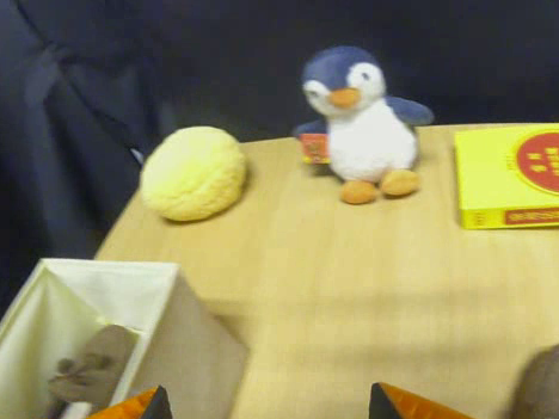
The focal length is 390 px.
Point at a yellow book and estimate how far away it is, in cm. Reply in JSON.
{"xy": [554, 174], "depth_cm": 38.2}
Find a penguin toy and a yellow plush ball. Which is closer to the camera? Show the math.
Penguin toy: at (363, 124), depth ≈ 46.9 cm
Yellow plush ball: at (194, 172), depth ≈ 53.0 cm
Depths: 46.9 < 53.0
Closer: penguin toy
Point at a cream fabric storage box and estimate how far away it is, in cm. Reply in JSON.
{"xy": [198, 363], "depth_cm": 31.6}
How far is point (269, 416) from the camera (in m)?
0.349
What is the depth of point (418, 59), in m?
0.568
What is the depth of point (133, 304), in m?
0.369
